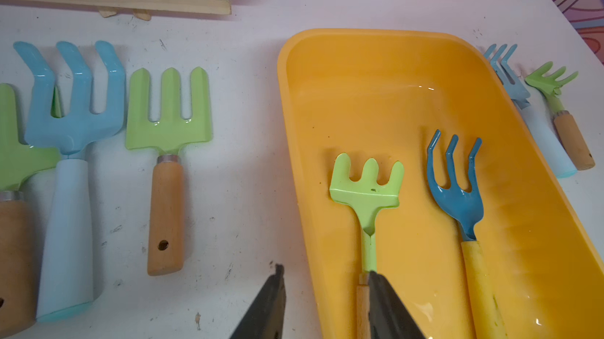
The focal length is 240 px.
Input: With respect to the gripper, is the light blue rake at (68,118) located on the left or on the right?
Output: It's left for the light blue rake at (68,118).
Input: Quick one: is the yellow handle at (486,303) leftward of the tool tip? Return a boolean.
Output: false
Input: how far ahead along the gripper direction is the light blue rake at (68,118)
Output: 0.136 m forward.
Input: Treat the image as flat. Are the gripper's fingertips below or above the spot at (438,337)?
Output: The gripper's fingertips appear above the spot at (438,337) in the image.
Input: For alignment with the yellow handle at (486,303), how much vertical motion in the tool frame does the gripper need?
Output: Just 0.131 m down.
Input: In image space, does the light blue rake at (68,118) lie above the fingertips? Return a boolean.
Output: True.
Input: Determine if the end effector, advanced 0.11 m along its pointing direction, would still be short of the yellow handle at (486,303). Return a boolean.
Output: false
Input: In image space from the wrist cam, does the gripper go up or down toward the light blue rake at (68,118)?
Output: Head up to aim at the light blue rake at (68,118).
